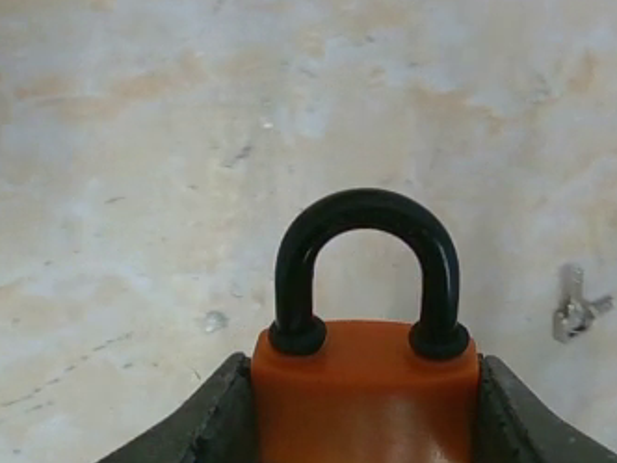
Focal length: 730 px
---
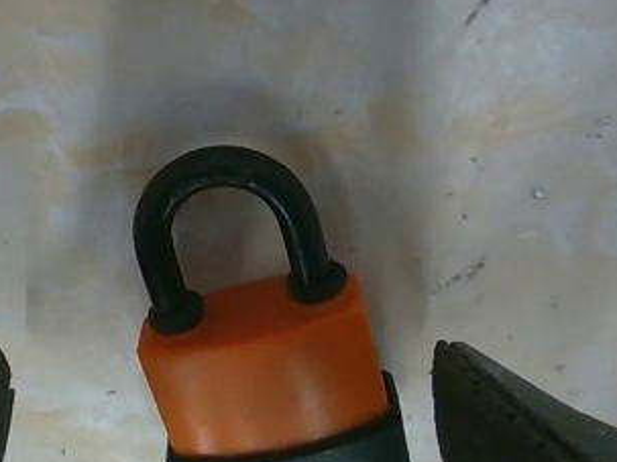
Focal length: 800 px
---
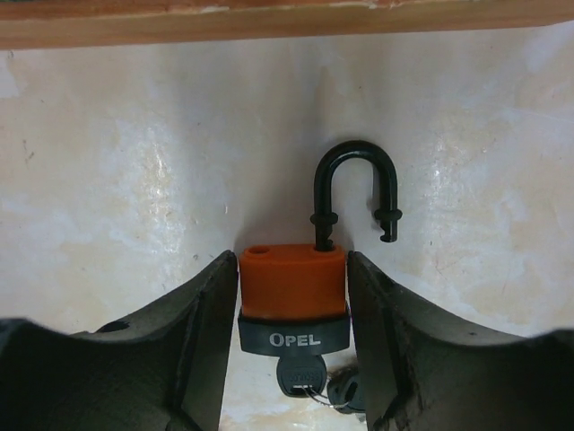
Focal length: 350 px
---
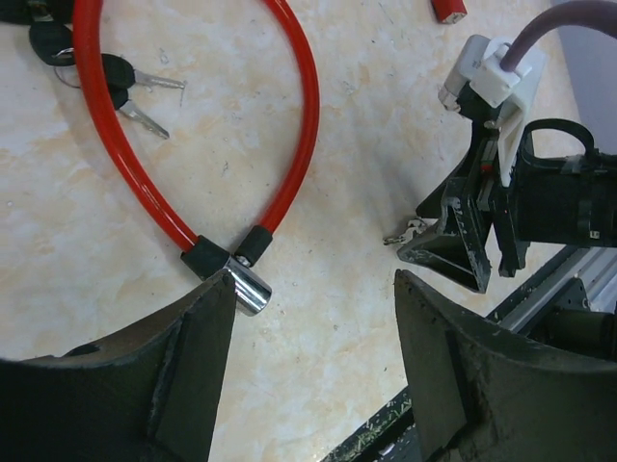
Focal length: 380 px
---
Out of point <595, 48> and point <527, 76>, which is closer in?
point <527, 76>

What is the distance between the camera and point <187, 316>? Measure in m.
approximately 0.097 metres

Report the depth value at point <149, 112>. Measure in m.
approximately 0.237 metres

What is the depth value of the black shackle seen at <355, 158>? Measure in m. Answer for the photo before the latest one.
approximately 0.136 metres

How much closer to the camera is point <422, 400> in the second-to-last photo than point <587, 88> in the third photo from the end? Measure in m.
0.075 metres

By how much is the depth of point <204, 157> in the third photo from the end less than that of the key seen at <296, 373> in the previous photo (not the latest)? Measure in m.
0.022 metres

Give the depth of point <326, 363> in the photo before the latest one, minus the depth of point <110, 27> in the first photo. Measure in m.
-0.067 metres

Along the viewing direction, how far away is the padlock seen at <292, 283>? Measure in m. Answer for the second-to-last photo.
approximately 0.132 metres

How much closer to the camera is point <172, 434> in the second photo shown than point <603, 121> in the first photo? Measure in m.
0.191 metres

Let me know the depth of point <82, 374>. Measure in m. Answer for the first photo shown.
approximately 0.266 metres

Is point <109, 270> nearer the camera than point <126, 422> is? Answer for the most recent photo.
no

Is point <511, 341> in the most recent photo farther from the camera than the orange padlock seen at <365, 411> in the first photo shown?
no

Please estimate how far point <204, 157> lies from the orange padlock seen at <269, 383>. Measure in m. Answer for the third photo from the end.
approximately 0.041 metres

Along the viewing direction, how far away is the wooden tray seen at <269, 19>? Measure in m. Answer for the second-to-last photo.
approximately 0.110 metres

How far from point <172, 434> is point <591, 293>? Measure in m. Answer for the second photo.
approximately 0.085 metres

